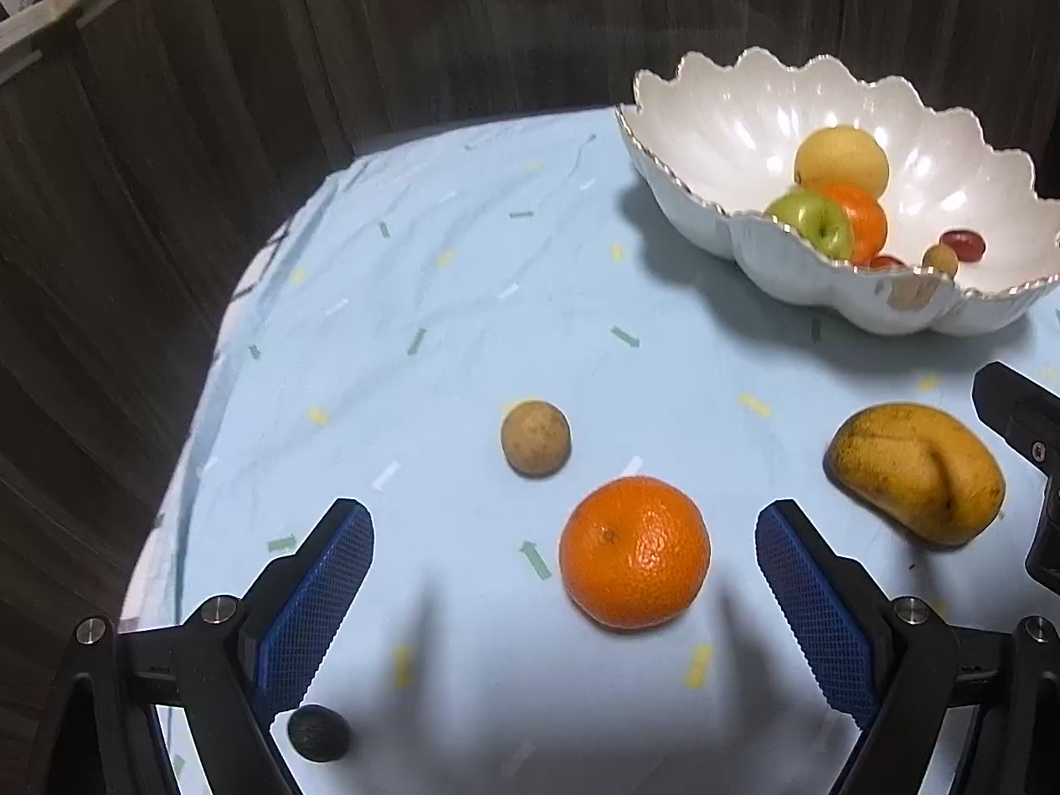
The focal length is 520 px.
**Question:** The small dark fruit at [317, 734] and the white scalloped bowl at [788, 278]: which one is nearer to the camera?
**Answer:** small dark fruit

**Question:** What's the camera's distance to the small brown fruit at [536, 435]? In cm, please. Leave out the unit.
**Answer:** 18.2

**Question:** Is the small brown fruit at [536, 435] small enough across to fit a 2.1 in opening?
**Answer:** yes

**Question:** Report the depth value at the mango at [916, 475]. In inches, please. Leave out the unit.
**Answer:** 5.8

